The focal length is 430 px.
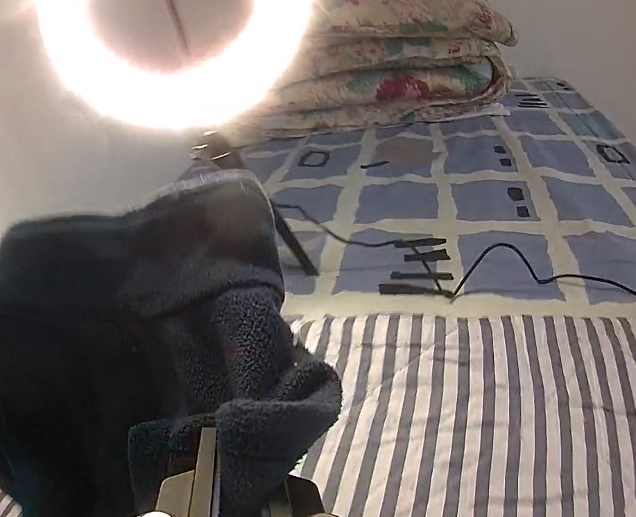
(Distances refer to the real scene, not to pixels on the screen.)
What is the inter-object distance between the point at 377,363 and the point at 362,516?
0.141m

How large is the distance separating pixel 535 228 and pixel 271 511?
0.522 metres

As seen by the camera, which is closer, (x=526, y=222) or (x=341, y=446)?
(x=341, y=446)

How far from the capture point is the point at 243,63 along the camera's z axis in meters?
0.389

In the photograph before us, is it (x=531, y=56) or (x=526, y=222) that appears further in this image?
(x=531, y=56)

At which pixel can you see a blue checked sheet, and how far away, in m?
[505,194], 0.582 m

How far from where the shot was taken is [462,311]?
15.95 inches

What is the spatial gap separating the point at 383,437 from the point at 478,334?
13.4 centimetres

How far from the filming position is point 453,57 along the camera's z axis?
0.798 metres

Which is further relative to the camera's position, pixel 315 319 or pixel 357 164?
pixel 357 164

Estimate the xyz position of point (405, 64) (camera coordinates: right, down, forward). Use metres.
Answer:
(0.203, -0.419, 0.842)

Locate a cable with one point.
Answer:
[538, 279]

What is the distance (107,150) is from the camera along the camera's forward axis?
30.54 inches

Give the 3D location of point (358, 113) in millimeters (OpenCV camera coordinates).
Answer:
(98, -322, 907)

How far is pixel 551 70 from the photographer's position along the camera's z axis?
1138mm

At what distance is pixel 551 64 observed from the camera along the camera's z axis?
1.127 meters

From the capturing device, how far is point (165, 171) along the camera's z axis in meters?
0.958

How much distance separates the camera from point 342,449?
307 mm

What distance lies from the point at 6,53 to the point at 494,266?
805 millimetres
